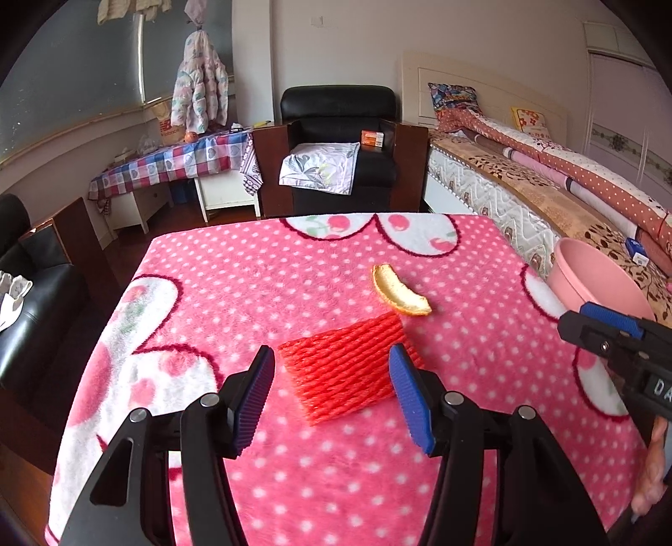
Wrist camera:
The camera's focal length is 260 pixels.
Question: Which has the larger distance to the camera, the point at 339,170 or the point at 314,327? Reply in plain English.
Answer: Seen from the camera, of the point at 339,170 and the point at 314,327 the further one is the point at 339,170.

Question: Assess if the point at 303,114 is at a larger distance from the camera than the point at 474,140.
Answer: Yep.

Question: what depth is the point at 169,130 at
Reply in plain English.
Answer: The estimated depth of the point at 169,130 from the camera is 1.232 m.

Question: Which of the two, the point at 378,360 or the point at 324,327, is further from the camera? Reply in plain English.
Answer: In terms of distance to the camera, between the point at 378,360 and the point at 324,327 the larger belongs to the point at 324,327.

Question: Not the pixel distance, the real one: how far is the point at 324,327 from the point at 474,140? Reply in plain English.
Answer: The segment joining the point at 324,327 and the point at 474,140 has a length of 1.497 m.

